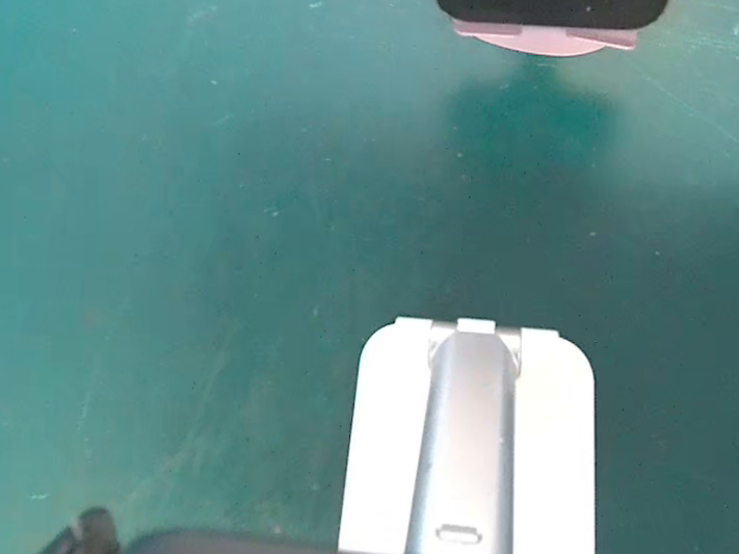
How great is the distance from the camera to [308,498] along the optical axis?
0.215m

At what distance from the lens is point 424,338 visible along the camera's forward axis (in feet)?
0.671

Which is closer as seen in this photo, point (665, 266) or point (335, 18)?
point (665, 266)

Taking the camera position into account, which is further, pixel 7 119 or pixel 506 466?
pixel 7 119

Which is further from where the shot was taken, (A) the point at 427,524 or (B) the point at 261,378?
(B) the point at 261,378

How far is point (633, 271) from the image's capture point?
21.3 centimetres

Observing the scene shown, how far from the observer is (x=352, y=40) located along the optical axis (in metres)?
0.247

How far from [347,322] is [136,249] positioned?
7.6cm

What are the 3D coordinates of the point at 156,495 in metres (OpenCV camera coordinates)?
(-0.060, 0.057, 0.222)

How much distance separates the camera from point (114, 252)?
0.242 m

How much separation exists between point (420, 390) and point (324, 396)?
3.3cm

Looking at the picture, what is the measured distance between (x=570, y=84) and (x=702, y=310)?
0.081 metres

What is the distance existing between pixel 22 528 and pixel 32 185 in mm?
102

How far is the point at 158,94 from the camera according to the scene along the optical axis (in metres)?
0.253

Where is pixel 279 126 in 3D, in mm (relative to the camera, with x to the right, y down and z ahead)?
(-31, -51, 243)

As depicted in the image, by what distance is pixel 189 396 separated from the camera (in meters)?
0.227

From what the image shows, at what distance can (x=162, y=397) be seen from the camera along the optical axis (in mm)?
228
